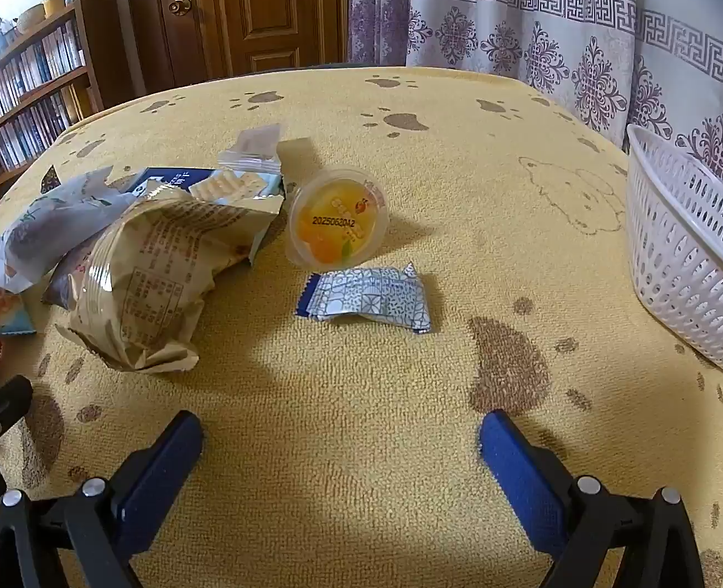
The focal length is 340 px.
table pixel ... column 453, row 123
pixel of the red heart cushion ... Not in frame.
